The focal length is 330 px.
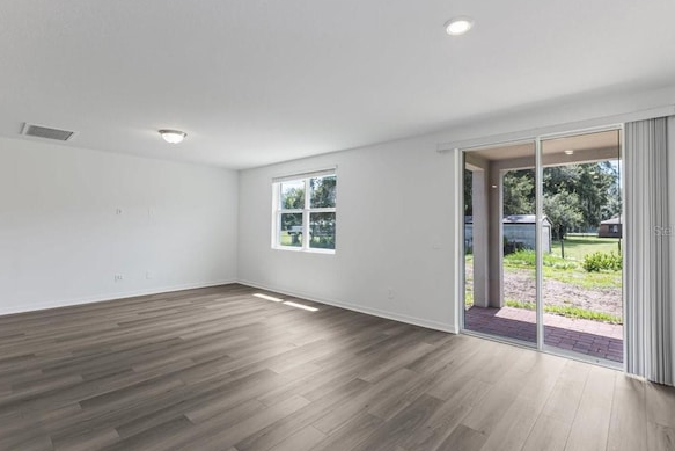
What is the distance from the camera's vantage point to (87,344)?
356cm

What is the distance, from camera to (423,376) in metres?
2.82

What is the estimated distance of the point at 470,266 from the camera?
412cm

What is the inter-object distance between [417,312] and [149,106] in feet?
12.9

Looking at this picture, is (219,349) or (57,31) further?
(219,349)

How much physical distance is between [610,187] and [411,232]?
213 centimetres

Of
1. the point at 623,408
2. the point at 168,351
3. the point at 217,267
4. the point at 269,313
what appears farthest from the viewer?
the point at 217,267

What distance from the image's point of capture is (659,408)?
2310mm

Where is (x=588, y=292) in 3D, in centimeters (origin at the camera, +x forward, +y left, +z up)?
(330, -255, -68)

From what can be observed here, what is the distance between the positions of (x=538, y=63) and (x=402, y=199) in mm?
2338

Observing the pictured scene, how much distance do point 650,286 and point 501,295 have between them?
139 centimetres

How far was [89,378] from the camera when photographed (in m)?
2.79

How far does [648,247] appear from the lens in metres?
2.81

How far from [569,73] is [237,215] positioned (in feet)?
21.1

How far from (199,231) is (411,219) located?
4.52 meters

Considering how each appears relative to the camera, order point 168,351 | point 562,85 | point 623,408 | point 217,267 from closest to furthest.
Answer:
point 623,408, point 562,85, point 168,351, point 217,267

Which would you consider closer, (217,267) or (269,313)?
(269,313)

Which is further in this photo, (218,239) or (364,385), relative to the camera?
(218,239)

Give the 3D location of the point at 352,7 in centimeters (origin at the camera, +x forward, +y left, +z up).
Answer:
(186, -8, 122)

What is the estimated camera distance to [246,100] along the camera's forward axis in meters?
3.25

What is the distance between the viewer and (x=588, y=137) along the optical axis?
3.28m

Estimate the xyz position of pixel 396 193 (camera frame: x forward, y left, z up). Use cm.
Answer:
(461, -83, 45)

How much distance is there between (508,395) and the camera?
2498mm
